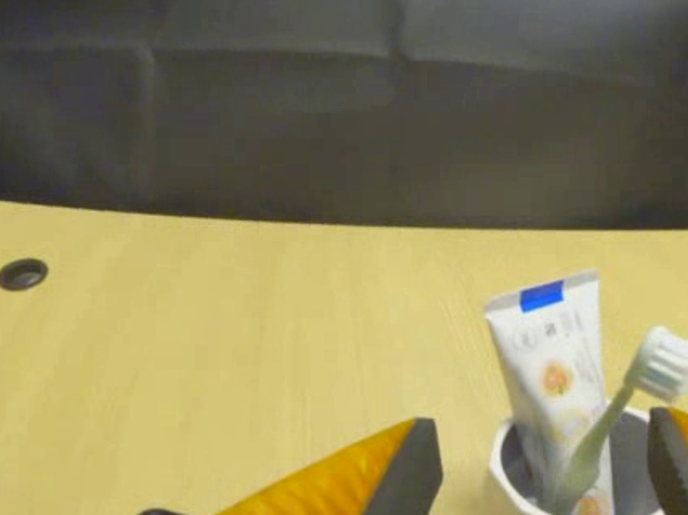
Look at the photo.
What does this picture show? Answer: A robot gripper with orange and dark fingers is over a light wooden table, near a white cup holding a toothbrush and a white tube, with a dark sheet behind.
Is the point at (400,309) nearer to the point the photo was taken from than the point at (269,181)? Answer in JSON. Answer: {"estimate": true}
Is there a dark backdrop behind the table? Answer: Yes, a dark sheet-like surface spans the background.
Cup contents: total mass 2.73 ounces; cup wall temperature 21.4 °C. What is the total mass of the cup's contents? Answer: 2.73 ounces
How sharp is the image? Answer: The image is rather soft and slightly blurry, so fine print is hard to read.
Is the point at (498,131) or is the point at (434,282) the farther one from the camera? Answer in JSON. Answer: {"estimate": "point at (498,131)"}
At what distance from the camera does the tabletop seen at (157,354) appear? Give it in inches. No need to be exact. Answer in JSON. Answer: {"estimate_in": 17}
